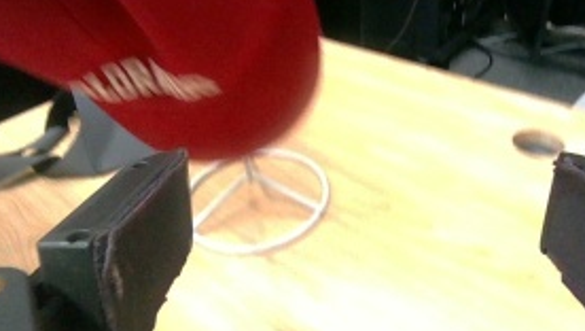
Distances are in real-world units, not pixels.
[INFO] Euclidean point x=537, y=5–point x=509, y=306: 1.586 metres
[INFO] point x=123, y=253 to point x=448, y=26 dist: 1.952 metres
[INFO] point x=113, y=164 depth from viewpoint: 0.500 metres
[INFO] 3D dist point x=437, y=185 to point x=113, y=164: 0.334 metres
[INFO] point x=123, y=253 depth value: 0.071 metres
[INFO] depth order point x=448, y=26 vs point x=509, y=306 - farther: Point x=448, y=26
